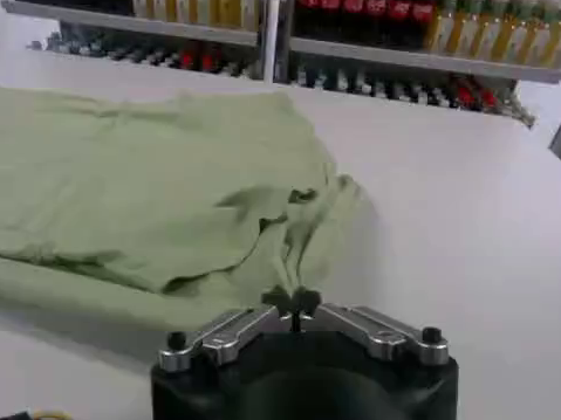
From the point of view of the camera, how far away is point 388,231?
351 mm

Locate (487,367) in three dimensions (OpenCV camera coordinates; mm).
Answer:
(131, 100, 242)

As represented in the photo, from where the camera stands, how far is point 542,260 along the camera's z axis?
33.9 cm

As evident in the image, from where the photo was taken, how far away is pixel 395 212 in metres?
0.38

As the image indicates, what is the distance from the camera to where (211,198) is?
341 mm

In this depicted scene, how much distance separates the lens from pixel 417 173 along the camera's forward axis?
17.63 inches

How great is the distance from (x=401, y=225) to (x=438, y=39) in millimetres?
1098

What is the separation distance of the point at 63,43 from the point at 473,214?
158.6cm

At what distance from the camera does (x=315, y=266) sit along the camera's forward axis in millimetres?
276

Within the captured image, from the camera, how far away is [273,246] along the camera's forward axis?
284 millimetres

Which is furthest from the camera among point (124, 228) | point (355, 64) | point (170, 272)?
point (355, 64)

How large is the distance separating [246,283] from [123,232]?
0.11 meters

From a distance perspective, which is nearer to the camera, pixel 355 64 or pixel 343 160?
pixel 343 160

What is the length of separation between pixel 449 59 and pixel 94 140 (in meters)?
1.16

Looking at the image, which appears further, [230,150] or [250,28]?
[250,28]

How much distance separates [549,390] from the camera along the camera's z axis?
232mm

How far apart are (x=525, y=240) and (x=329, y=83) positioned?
46.34 inches

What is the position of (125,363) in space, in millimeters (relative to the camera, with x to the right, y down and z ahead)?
(-89, 88, 220)

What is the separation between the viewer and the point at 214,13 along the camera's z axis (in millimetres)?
1281

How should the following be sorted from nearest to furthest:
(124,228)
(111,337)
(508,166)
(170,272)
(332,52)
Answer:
1. (111,337)
2. (170,272)
3. (124,228)
4. (508,166)
5. (332,52)

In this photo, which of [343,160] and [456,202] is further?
[343,160]

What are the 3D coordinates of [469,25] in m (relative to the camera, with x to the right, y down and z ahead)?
(0.581, -0.569, 1.193)

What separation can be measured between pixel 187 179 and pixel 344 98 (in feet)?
1.18
